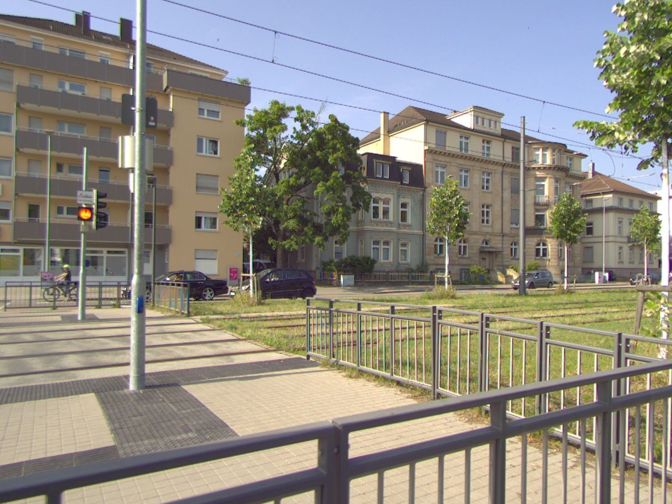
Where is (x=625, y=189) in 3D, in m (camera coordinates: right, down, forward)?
(42.32, -8.83, 69.23)

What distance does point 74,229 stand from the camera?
101ft

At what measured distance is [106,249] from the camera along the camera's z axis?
109ft

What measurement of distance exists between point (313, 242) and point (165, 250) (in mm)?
11226

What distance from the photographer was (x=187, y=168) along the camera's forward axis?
114 feet

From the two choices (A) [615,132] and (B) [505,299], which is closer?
(A) [615,132]

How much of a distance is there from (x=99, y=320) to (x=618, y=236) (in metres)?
74.3

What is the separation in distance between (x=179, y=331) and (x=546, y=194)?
5572 centimetres

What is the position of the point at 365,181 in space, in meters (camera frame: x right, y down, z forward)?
(2.69, -6.25, 43.50)

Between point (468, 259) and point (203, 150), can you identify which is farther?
point (468, 259)

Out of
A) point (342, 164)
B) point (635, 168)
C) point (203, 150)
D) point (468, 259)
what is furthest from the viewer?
point (468, 259)

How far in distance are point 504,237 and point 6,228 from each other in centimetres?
4855

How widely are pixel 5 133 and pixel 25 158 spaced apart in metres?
1.77

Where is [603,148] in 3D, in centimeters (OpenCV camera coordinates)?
(384, -142, 679)

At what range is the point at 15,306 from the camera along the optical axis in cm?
1585

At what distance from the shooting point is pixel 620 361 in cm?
696

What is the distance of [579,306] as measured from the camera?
18.1m

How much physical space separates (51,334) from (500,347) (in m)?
8.91

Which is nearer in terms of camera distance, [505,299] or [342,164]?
[505,299]

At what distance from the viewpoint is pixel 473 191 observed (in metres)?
53.0

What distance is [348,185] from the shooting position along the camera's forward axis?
4409cm

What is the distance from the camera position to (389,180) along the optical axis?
147 ft

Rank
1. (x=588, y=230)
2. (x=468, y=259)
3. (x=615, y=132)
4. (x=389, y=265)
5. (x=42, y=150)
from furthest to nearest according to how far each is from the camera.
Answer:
1. (x=588, y=230)
2. (x=468, y=259)
3. (x=389, y=265)
4. (x=42, y=150)
5. (x=615, y=132)
